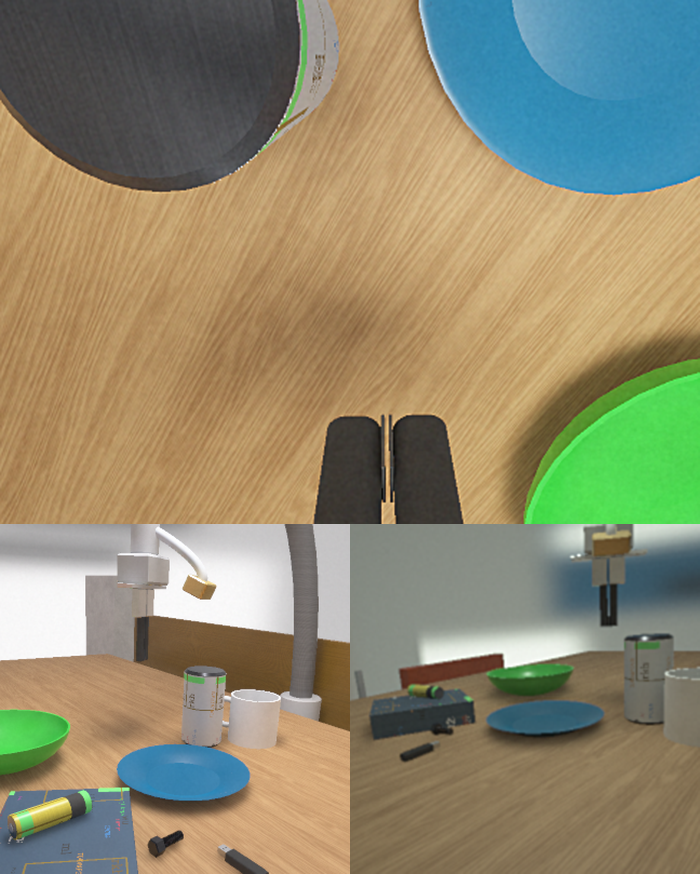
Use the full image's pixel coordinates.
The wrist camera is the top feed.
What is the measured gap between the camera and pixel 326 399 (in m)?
0.281

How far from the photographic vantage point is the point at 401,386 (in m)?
0.276

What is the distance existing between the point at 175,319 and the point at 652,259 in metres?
0.239

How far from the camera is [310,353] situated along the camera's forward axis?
10.67 inches

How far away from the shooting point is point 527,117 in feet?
0.691

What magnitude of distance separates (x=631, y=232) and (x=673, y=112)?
0.057 m

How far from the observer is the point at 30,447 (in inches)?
11.89

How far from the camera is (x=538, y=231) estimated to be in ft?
0.788

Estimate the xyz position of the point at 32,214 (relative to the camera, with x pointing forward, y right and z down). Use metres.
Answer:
(0.251, -0.145, -0.022)

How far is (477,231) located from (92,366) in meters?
0.210

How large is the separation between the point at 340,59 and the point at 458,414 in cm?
19.2

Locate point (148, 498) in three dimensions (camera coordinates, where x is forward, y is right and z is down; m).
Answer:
(0.313, -0.119, 0.142)

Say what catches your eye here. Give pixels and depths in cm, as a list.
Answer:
- can (148, 50): 10.6 cm
- bowl (696, 497): 29.0 cm
- plate (631, 49): 20.6 cm

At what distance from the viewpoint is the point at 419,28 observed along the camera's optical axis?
0.212 meters

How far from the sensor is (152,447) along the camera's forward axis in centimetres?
29.8
